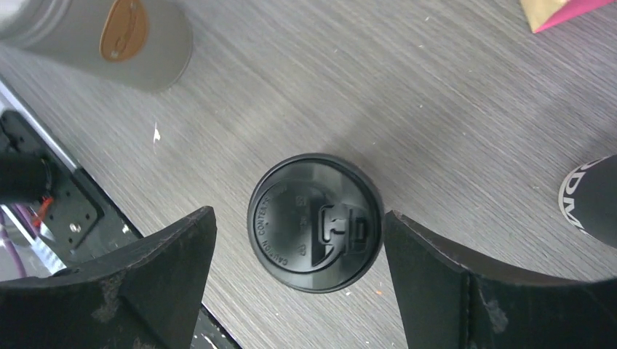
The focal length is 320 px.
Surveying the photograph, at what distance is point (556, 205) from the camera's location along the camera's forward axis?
10.21 inches

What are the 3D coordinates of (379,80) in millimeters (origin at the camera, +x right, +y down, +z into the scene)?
(70, -92, 293)

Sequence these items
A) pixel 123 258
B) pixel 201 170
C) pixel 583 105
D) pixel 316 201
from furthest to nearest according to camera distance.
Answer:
pixel 201 170
pixel 583 105
pixel 316 201
pixel 123 258

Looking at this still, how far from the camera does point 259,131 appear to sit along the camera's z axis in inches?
12.78

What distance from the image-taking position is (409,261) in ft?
0.37

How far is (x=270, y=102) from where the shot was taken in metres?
0.32

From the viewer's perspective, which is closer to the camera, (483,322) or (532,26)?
(483,322)

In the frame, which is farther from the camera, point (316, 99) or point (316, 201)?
point (316, 99)

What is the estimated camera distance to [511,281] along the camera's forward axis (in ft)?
0.21

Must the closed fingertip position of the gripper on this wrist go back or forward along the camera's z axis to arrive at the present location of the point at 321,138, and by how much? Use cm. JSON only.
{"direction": "forward", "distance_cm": 15.9}

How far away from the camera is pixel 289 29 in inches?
12.36

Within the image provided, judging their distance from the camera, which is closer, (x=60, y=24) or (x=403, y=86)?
(x=60, y=24)

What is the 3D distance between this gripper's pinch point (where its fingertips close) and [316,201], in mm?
40

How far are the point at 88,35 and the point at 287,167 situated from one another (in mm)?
190

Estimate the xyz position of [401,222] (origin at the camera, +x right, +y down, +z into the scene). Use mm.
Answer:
(38, 17, 125)

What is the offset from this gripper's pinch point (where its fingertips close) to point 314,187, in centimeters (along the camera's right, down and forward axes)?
(0.9, -1.3, 3.9)

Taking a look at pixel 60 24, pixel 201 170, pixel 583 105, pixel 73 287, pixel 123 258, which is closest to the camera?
pixel 73 287

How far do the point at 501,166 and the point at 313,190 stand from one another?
18.4cm

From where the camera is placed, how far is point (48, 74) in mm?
396

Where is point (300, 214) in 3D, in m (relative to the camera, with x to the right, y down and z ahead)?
(-0.002, 0.021, 0.190)

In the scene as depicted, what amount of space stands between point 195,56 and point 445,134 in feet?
0.89

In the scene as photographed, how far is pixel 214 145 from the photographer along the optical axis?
338 millimetres

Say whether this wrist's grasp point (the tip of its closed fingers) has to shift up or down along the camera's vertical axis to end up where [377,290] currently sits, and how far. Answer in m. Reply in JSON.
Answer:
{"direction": "down", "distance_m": 0.088}

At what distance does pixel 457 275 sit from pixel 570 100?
26.7 centimetres

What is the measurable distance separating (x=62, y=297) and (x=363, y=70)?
0.945 ft

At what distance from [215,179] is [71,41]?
0.550 feet

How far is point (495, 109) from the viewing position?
0.883ft
